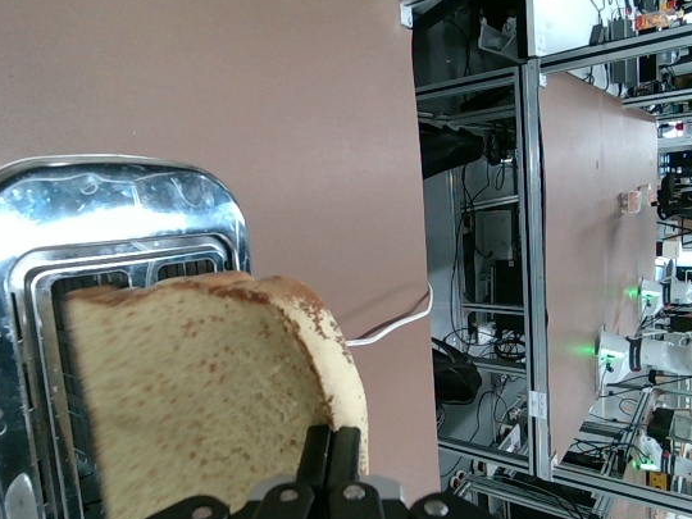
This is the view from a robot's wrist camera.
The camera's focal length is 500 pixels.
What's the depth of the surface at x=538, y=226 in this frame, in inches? ~51.1 inches.
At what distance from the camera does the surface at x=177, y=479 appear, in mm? ~193 millimeters.
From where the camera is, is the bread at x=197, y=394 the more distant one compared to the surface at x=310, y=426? Yes.
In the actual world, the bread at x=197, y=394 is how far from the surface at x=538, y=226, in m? ~1.256 meters.
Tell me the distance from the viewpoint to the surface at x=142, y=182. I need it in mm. ~255 millimeters.
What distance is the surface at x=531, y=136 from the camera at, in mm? ~1263 millimeters.
